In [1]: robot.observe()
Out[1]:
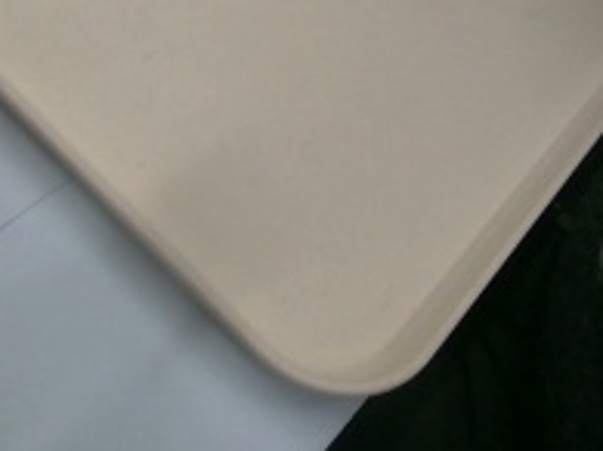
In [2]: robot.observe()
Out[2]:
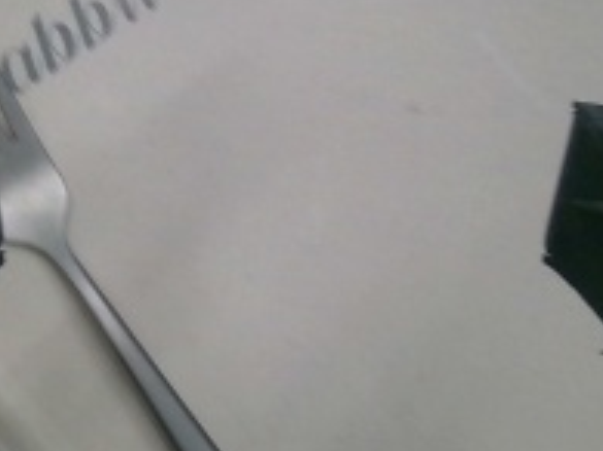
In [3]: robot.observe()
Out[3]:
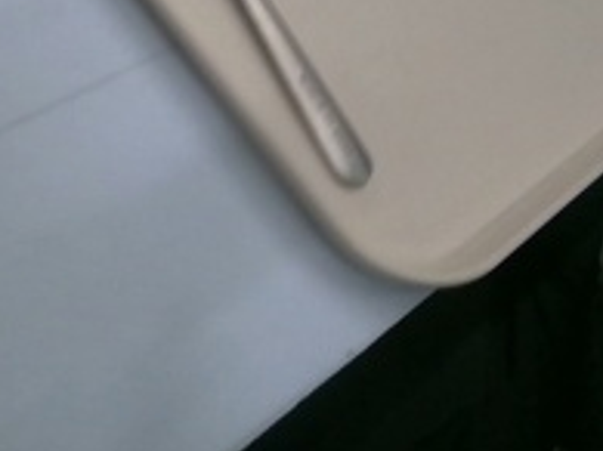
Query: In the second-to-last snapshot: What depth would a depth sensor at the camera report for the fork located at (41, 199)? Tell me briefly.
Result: Roughly 0.166 metres from the viewpoint.
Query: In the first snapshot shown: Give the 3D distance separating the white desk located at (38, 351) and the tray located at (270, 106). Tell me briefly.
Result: ~0.110 metres
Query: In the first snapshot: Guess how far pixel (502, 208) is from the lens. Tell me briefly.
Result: I'd say 0.241 metres.
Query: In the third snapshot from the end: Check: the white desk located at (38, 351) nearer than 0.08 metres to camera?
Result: No.
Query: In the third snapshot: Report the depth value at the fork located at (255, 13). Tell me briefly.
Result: Roughly 0.217 metres.
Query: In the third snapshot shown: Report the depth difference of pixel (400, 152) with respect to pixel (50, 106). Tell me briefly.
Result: Around 0.031 metres, I think.
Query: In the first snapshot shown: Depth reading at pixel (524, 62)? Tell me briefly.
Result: Pixel (524, 62) sits about 0.278 metres away.
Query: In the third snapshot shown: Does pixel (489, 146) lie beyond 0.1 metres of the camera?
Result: Yes.
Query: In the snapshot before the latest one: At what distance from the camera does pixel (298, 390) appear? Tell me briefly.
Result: I'd say 0.175 metres.
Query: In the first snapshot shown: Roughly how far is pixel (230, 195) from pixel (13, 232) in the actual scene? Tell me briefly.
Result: It's about 0.065 metres.
